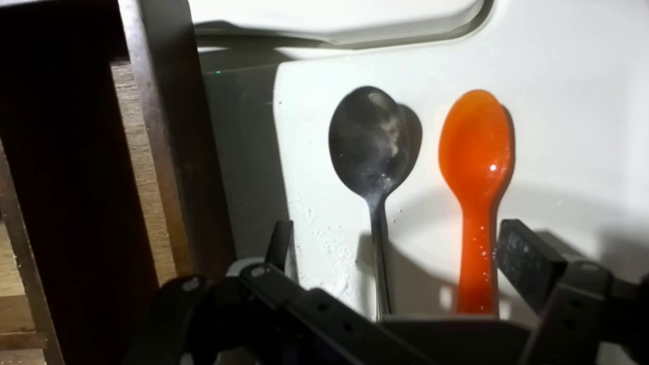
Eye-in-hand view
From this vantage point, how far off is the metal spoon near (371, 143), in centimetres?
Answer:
Its depth is about 18.0 centimetres.
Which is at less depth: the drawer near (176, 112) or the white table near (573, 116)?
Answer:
That's the drawer.
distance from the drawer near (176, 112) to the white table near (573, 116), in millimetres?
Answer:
187 millimetres
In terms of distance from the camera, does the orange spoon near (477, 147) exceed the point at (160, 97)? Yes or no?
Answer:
Yes
